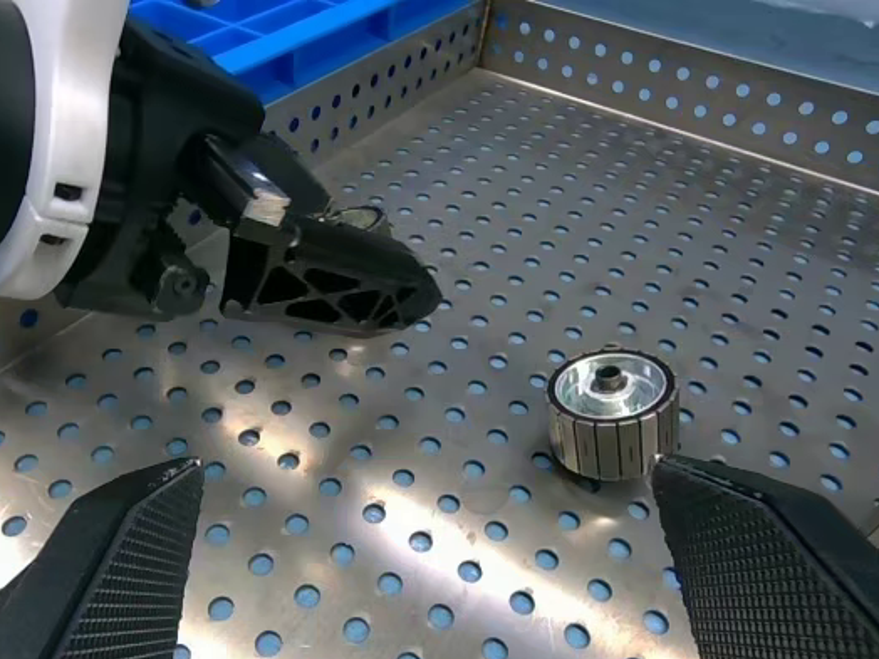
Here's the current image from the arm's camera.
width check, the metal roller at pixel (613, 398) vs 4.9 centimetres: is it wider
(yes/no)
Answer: No.
